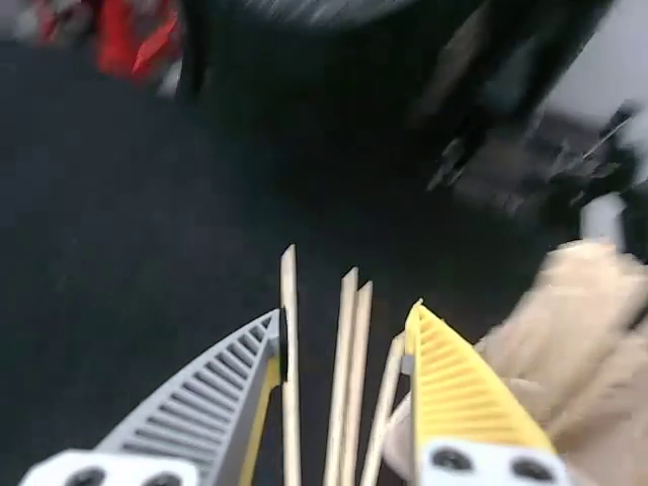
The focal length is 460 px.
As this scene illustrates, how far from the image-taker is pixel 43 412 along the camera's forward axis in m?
0.29

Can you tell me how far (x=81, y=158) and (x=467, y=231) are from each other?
0.34 metres

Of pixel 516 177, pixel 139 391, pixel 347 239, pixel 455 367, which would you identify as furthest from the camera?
pixel 516 177

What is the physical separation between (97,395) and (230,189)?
0.19 meters

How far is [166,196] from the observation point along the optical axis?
384 mm

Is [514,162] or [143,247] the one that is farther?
[514,162]

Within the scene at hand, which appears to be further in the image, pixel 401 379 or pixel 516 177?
pixel 516 177

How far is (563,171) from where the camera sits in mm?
1391

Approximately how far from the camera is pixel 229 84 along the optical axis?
46.8 centimetres

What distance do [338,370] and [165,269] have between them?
15.0cm

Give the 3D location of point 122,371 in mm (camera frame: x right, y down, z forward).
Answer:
(-127, 89, 307)

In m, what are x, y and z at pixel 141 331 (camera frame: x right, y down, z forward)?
(-0.120, 0.066, 0.323)

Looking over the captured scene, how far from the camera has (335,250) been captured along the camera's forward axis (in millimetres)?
383

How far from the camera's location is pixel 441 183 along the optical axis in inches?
17.41

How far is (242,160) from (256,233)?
3.09 inches

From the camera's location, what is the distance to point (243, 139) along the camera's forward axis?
1.416 ft

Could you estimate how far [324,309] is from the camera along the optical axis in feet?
1.16

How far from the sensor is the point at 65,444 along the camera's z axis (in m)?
0.28

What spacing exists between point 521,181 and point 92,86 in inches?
48.77

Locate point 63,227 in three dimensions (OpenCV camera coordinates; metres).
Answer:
(-0.192, -0.008, 0.355)

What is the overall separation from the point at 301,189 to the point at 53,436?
25.6 centimetres

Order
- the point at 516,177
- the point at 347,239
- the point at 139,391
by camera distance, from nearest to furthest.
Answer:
1. the point at 139,391
2. the point at 347,239
3. the point at 516,177

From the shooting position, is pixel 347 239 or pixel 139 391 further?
pixel 347 239
